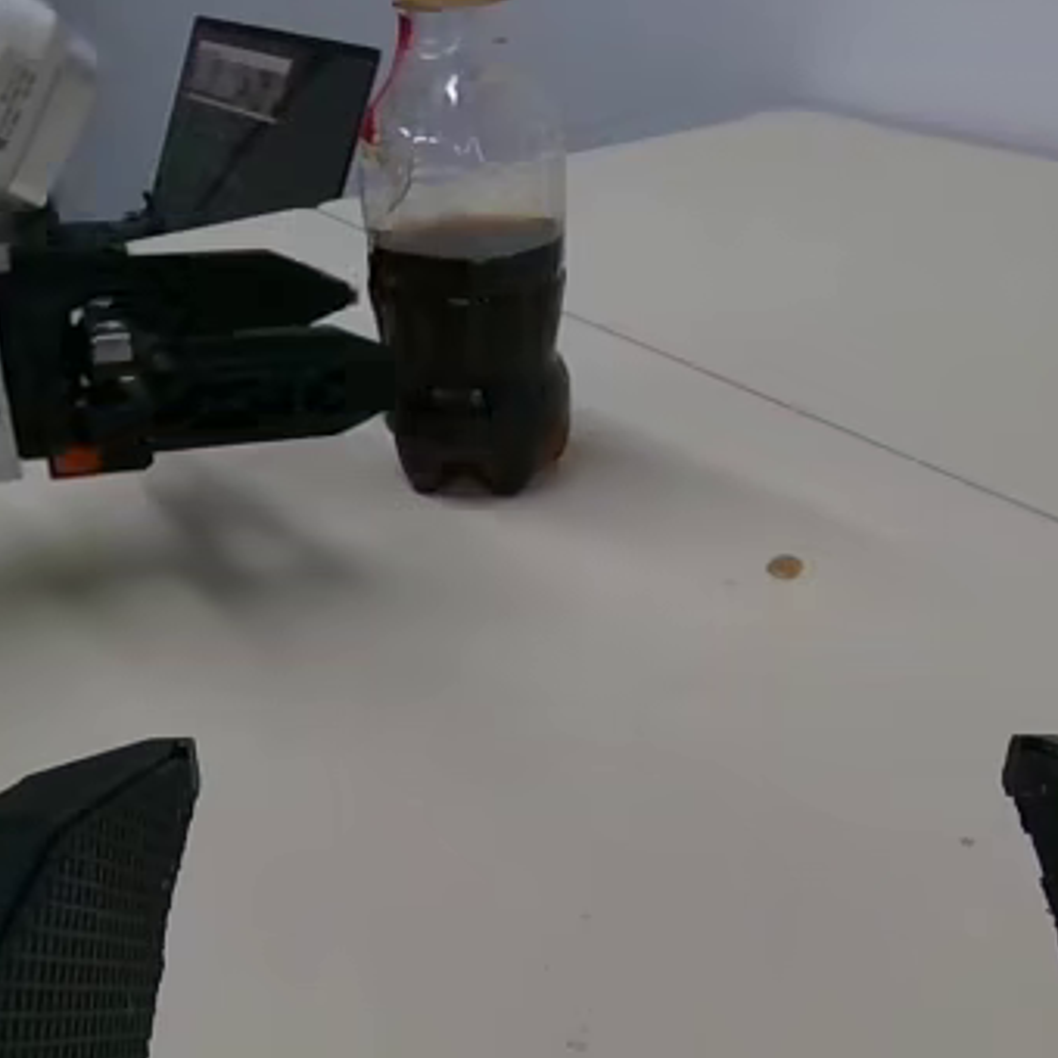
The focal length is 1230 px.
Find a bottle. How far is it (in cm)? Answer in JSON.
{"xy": [465, 147], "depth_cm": 33.9}
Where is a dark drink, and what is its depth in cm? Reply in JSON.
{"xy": [465, 287], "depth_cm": 34.6}
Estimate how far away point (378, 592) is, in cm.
33.3
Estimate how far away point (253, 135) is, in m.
0.87
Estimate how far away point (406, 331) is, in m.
0.36
